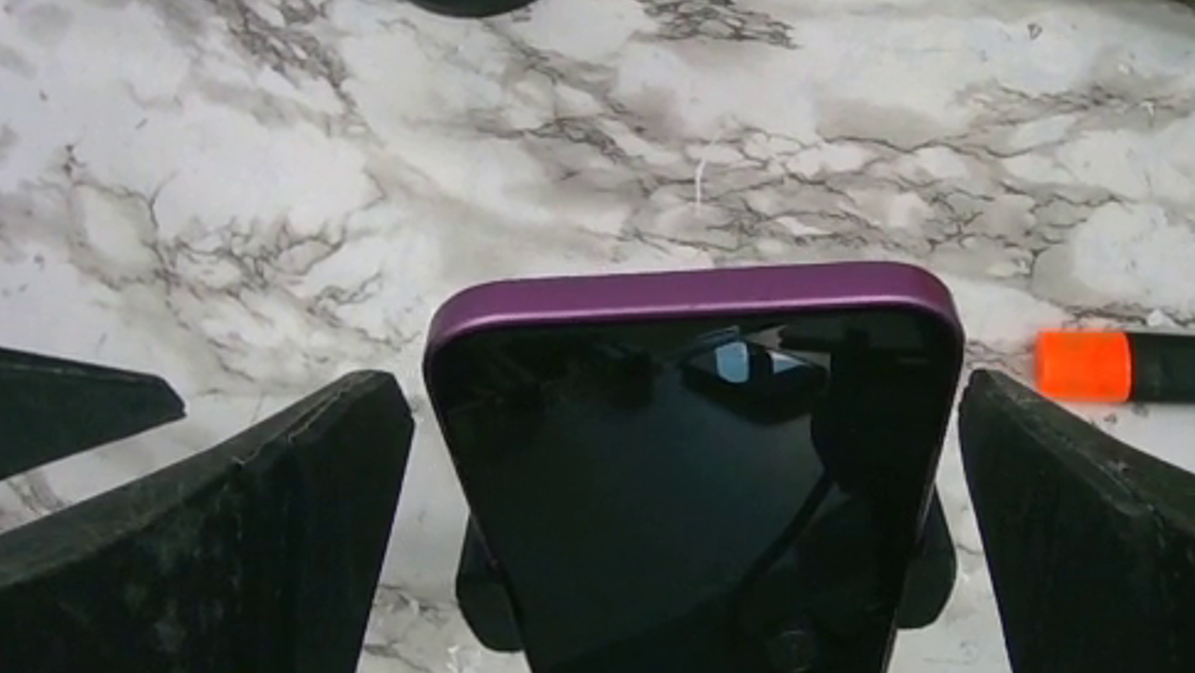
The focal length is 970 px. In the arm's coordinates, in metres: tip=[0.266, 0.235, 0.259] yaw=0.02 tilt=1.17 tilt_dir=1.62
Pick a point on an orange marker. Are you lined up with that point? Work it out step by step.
Orange marker: at (1082, 363)
Going straight down, the gripper lands at: (676, 397)
Offset right in the picture: about 0.126 m
Offset up in the picture: about 0.047 m
Picture right, in the arm's axes = (cos(yaw), sin(yaw)) = (cos(0.02), sin(0.02)) = (1.000, 0.020)
Picture up, in the arm's axes = (-sin(yaw), cos(yaw)) = (-0.020, 1.000)
Move = offset right * picture right + offset up * picture up = 0.126 * (1.000, 0.020) + 0.047 * (-0.020, 1.000) = (0.125, 0.050) m
New position = tip + move = (0.266, 0.235) + (0.125, 0.050) = (0.391, 0.285) m
Distance to move = sqrt(0.125^2 + 0.050^2) = 0.135 m
Lined up (within 0.02 m)? 0.135 >= 0.02, so no
